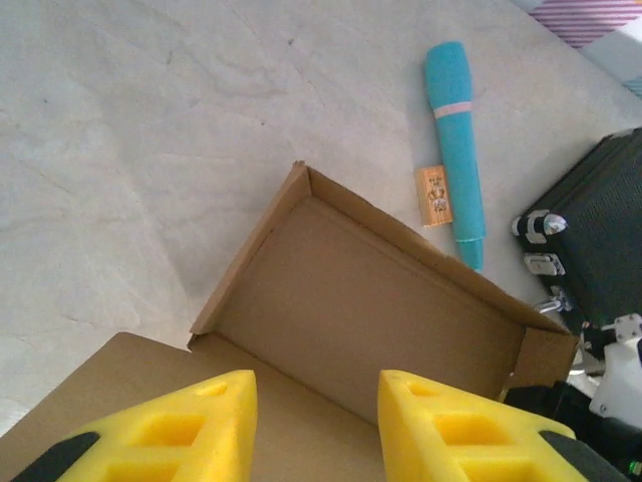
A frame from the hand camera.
> The small tan wooden block at (433, 196) is how far from the camera?
41.1 cm
> What is the direct line distance between the point at (507, 21) and the point at (462, 188)?
22.9 cm
> When you look at this photo, can you tell me which of the two, the point at (143, 170) or the point at (462, 188), is positioned farther away from the camera that took it?
the point at (462, 188)
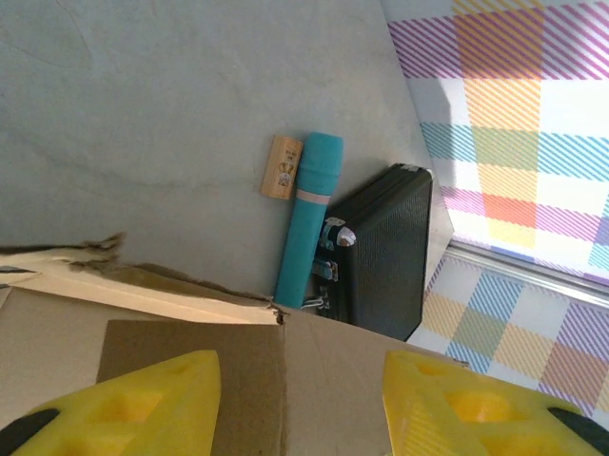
> The case at (381, 247) is how far from the camera?
45.6 cm
> What is the direct line distance between the point at (230, 246) and the case at (381, 247)?
19.0 cm
> When you look at this photo, can you tell me which of the two, the point at (389, 154) or the point at (150, 184), is positioned farther away from the camera that took it?
the point at (389, 154)
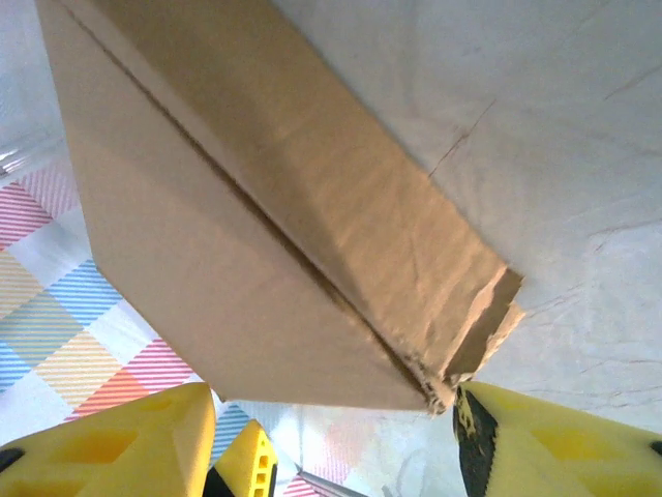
> The point at (394, 154) is how far from the camera?
13.1 cm
> What is the direct line distance between the point at (423, 460) and the paper box at (238, 207)?
26.7 cm
> When you look at this photo, can you tell me which of the two, the point at (361, 265) or the point at (359, 416), is positioned farther away from the camera that took it?
the point at (359, 416)
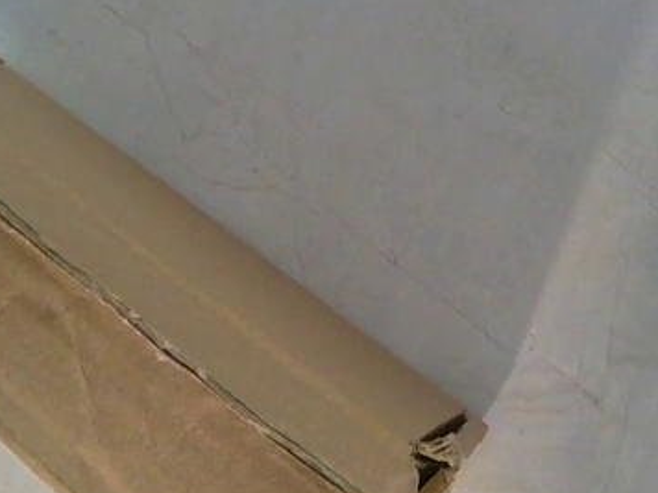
> The box at (50, 252) is how far from the camera?
14.4 cm
> What is the direct line distance between the box at (50, 252) and the point at (335, 48)?
21.8 cm
> When you look at this photo, can you tell me which of the two, the point at (10, 427) or the point at (481, 12), is positioned farther away from the camera that took it?
the point at (481, 12)
